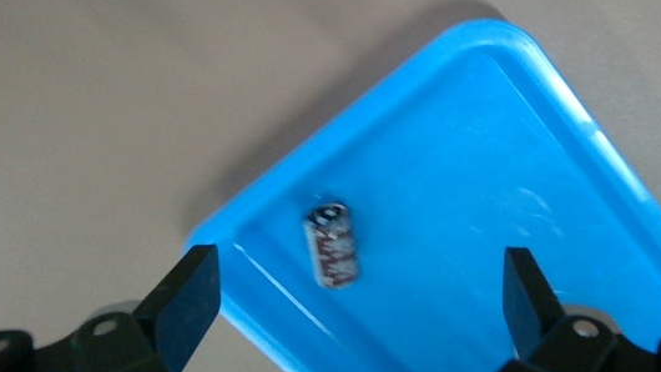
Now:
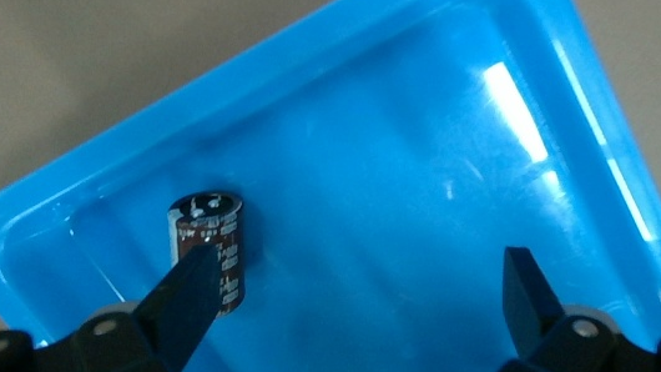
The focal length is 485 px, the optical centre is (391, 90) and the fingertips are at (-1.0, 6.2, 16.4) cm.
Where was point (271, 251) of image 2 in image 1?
[374, 238]
